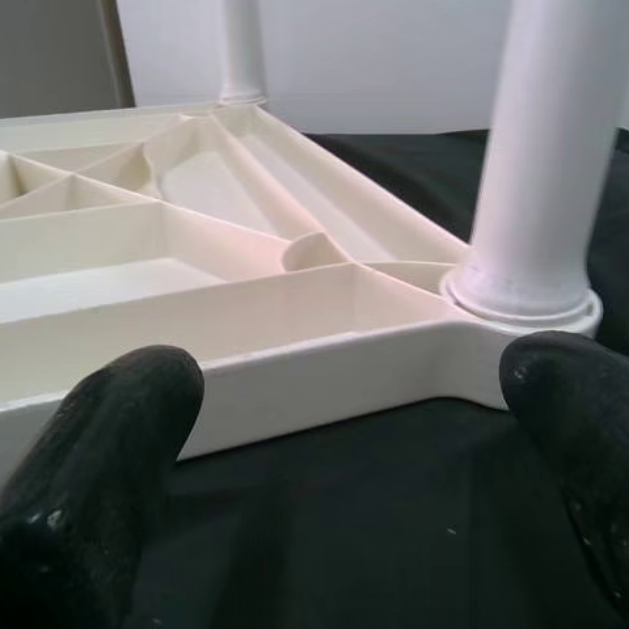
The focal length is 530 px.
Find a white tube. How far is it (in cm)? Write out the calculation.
Position in the image: (569, 51)
Edges: (489, 144), (607, 167)
Apparent size = √((607 - 489)² + (167 - 144)²) = 120 px
Physical size ≈ 3.1 cm
Depth = focal length × physical size / apparent size = 530 × 3.1 / 120 = 13.7 cm
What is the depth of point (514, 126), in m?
0.14
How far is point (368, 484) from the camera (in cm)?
13.6
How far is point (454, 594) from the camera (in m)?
0.11
